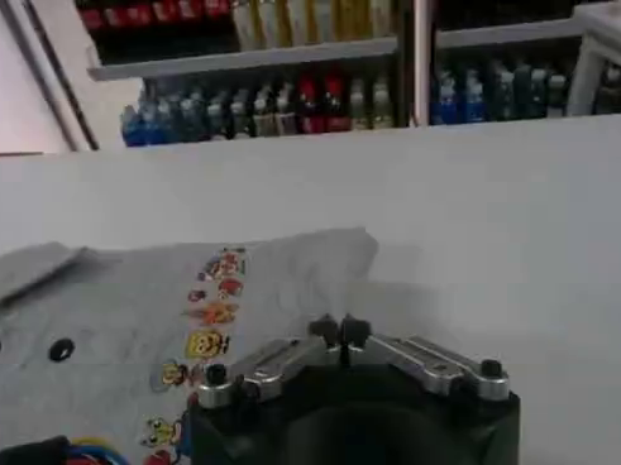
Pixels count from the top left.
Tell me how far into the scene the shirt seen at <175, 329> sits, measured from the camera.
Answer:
approx. 27.6 cm
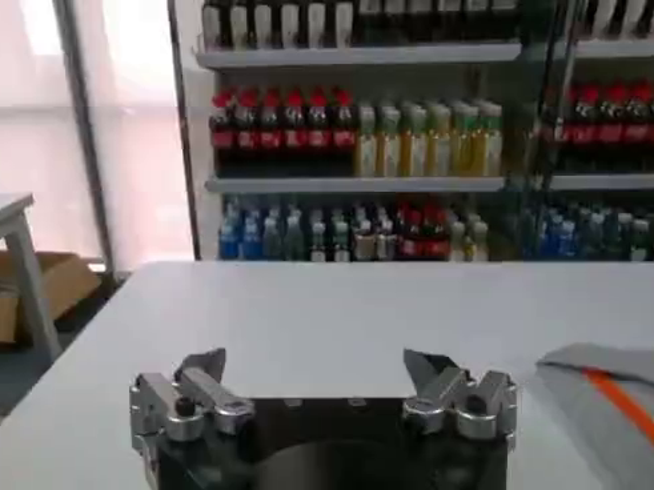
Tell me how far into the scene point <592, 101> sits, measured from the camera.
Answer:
approx. 131.9 cm
